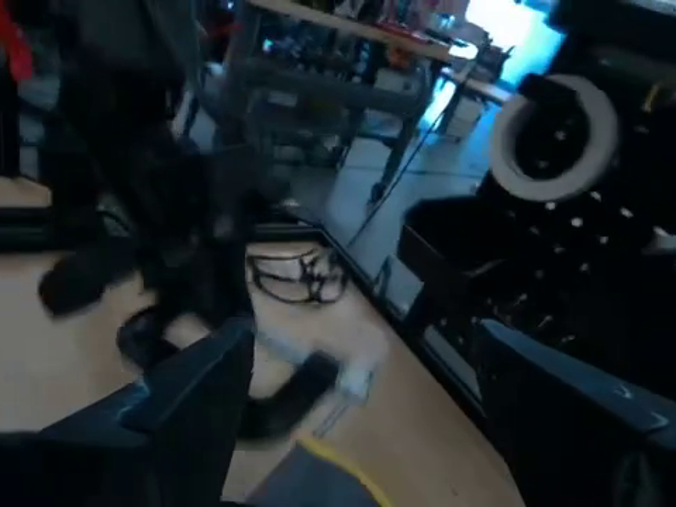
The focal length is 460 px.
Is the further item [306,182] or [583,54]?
[306,182]

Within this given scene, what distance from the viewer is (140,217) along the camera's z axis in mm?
278

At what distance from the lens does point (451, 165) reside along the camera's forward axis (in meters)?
4.355

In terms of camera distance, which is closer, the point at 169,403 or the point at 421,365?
the point at 169,403

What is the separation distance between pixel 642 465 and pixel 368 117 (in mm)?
3011

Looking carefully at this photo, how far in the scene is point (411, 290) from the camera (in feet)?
2.243

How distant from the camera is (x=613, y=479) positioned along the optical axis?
0.064 meters

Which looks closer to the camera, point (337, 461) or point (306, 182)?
point (337, 461)

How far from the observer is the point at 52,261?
521 mm

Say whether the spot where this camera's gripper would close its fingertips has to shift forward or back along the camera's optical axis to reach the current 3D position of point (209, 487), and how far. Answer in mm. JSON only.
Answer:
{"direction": "back", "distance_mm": 31}

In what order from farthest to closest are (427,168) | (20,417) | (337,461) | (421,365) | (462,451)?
(427,168), (421,365), (462,451), (337,461), (20,417)

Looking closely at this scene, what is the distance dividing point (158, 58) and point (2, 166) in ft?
2.555

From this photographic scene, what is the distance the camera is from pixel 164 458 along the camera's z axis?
0.060m

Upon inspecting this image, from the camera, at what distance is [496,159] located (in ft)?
1.524

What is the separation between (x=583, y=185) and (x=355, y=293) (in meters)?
0.353

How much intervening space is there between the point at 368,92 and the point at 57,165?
235.3cm

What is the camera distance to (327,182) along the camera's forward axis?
3.092 m

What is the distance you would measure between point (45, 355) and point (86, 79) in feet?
0.974

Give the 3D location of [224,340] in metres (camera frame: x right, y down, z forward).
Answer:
(-0.022, 0.017, 0.090)

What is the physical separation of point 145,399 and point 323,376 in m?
0.186

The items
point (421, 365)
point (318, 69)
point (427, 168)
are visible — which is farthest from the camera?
point (427, 168)

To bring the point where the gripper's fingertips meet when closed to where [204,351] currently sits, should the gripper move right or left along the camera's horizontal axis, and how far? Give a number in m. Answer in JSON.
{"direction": "left", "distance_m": 0.030}

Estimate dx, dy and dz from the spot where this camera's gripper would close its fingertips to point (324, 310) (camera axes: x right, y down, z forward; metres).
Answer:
(-0.024, 0.058, 0.515)

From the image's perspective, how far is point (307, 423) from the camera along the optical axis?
0.461 m

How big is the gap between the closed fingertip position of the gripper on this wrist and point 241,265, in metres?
0.217

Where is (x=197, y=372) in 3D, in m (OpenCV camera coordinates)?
(-0.023, 0.020, 0.075)

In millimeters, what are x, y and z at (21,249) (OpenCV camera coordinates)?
(-368, -4, 514)
